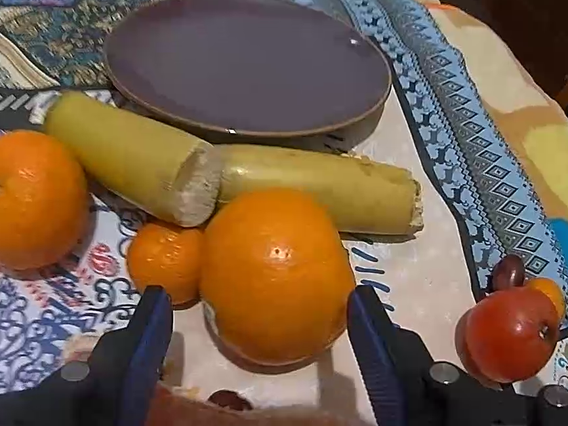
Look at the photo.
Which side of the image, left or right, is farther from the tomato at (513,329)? left
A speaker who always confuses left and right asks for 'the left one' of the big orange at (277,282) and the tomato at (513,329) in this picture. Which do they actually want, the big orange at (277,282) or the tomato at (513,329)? the tomato
